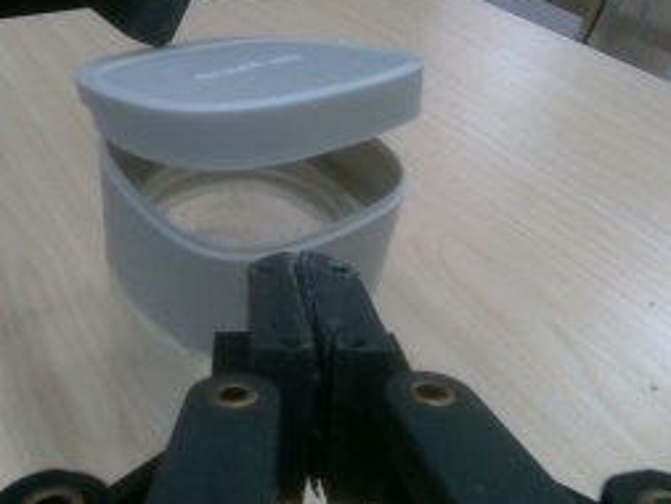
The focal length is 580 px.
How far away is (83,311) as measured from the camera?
23.1cm

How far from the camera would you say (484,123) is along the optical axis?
0.418 m

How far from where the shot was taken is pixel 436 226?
0.318 metres

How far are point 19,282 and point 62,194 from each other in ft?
0.216

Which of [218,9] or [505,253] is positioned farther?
[218,9]

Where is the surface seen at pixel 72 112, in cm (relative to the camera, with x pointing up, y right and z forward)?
(8.8, -16.6, 34.4)

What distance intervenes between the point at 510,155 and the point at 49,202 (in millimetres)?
281

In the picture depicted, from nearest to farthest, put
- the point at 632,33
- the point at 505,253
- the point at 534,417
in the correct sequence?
the point at 534,417
the point at 505,253
the point at 632,33

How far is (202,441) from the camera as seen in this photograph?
0.060 m

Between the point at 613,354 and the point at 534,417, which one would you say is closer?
the point at 534,417

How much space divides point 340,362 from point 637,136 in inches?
16.77

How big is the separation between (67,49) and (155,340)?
29.2cm

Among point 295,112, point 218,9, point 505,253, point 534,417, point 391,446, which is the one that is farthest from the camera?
point 218,9

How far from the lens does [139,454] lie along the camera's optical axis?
188 mm

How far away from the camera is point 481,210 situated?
13.24 inches

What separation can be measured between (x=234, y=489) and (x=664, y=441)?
0.753ft

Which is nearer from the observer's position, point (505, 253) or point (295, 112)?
point (295, 112)

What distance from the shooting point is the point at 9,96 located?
34.5 centimetres

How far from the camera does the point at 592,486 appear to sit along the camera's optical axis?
0.216 metres

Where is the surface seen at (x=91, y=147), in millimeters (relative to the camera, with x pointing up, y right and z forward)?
(62, -143, 321)

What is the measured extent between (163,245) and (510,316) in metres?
0.191

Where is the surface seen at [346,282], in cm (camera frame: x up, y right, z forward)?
(-0.5, 0.1, 9.6)

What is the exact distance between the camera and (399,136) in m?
0.384
